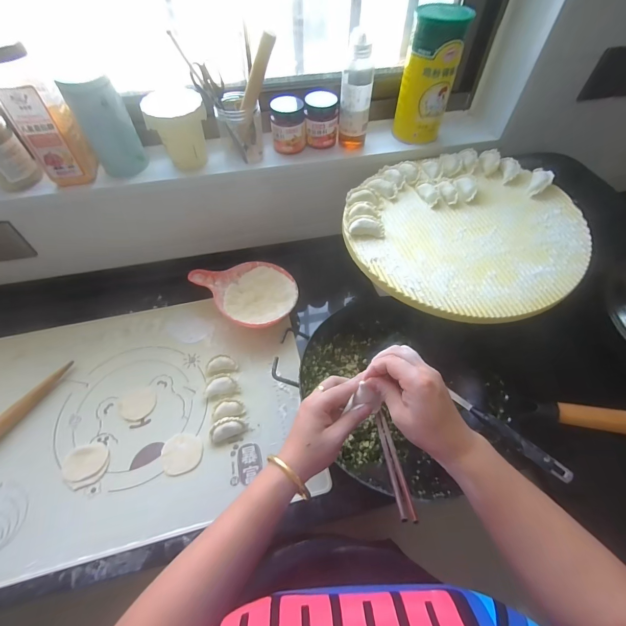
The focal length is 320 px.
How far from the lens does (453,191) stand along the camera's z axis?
1.923ft

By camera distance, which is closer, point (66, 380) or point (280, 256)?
point (66, 380)

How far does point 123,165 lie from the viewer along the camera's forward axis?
62.2 cm

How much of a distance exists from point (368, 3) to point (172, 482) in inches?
39.84

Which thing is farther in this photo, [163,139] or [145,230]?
[145,230]

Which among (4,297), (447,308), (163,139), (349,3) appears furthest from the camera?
(4,297)

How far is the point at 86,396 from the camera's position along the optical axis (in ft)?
1.988

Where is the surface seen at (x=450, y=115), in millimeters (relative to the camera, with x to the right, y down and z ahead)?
(344, -496, 805)

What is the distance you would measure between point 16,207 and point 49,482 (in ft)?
1.695

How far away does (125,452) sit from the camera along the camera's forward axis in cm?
54.9

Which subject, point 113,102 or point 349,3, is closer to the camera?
point 113,102

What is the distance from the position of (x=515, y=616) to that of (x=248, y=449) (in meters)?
0.419

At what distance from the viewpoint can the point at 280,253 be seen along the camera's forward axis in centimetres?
95.5

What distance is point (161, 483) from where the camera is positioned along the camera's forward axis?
51.9 centimetres

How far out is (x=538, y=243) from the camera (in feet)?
1.749

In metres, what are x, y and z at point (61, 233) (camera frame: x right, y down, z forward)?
(-0.544, -0.173, 0.694)

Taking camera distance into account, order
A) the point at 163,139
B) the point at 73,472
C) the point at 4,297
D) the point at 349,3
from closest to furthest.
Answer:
the point at 73,472
the point at 163,139
the point at 349,3
the point at 4,297

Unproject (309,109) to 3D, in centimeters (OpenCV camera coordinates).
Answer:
(-0.7, -40.1, 63.3)

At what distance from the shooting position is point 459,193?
600 millimetres

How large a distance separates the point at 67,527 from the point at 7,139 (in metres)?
0.658

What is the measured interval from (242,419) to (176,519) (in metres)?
0.170

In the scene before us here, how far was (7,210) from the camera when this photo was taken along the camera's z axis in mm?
624

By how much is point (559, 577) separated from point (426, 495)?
20.3 cm
